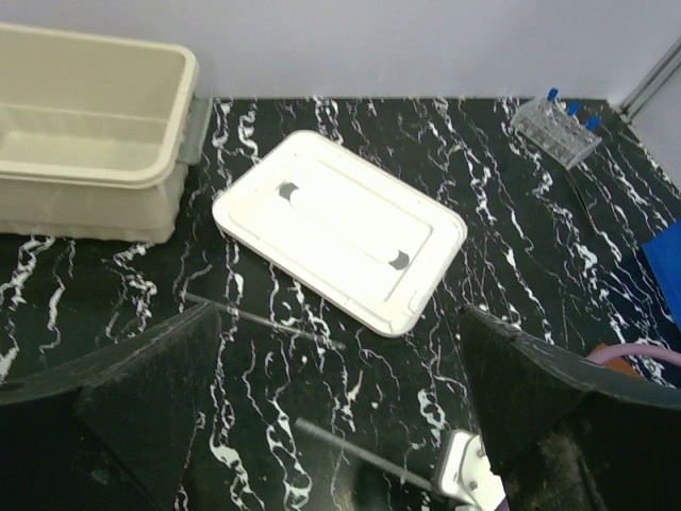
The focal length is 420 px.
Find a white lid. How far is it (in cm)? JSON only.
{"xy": [341, 229], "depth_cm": 55.5}
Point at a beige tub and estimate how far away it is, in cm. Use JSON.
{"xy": [85, 128], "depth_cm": 56.0}
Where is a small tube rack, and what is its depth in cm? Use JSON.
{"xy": [553, 115], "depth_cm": 73.5}
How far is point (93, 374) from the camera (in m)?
0.082
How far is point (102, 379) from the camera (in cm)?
7.9
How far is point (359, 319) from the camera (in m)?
0.482
